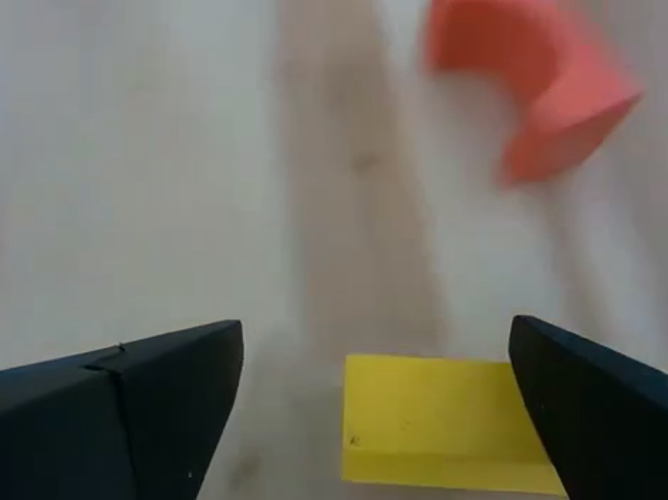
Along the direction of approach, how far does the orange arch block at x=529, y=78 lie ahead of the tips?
Around 4.0 centimetres to go.
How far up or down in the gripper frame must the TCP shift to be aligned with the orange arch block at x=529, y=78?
You need 5.9 centimetres up.
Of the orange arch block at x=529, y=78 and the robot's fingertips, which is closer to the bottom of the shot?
The robot's fingertips are closer to the bottom edge than the orange arch block at x=529, y=78.
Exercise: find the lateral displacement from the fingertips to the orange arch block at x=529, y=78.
Something like 4.4 centimetres to the right.
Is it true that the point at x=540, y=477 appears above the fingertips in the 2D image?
No.
